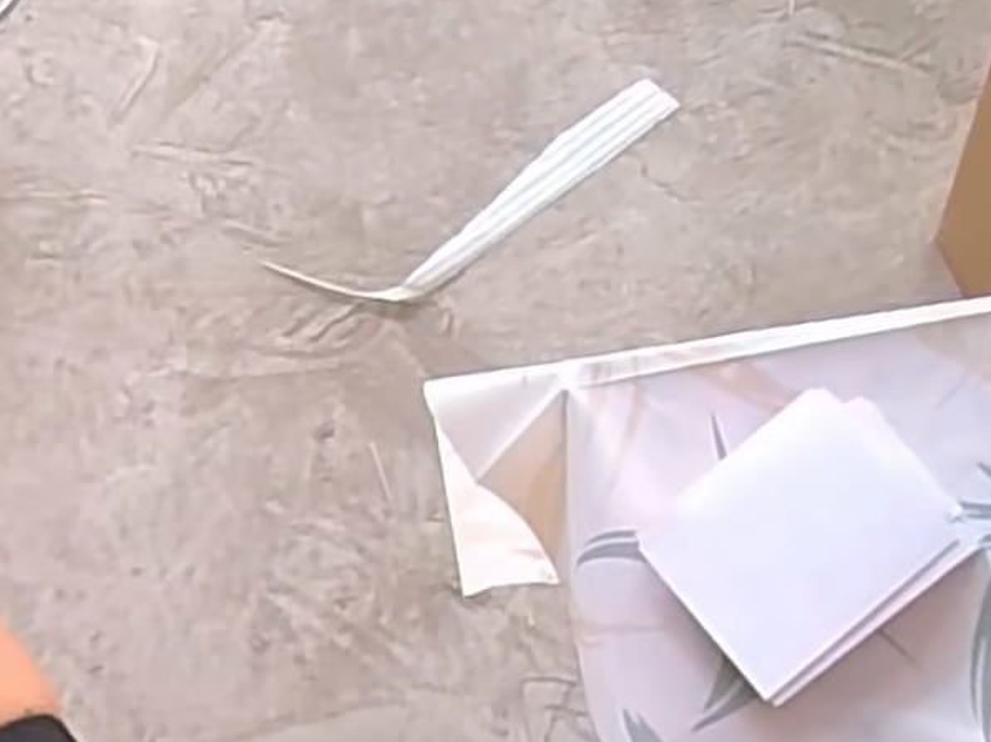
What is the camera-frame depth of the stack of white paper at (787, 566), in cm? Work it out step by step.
Edges: (702, 631), (916, 455)
Physical span across the view ≈ 12.1 cm
Apparent span = √((916 − 702)² + (631 − 455)²) = 277 px
Focal length ≈ 1210 px
Distance from the camera = focal length × physical span ÷ apparent span = 1210 × 12.1 ÷ 277 = 52.9 cm
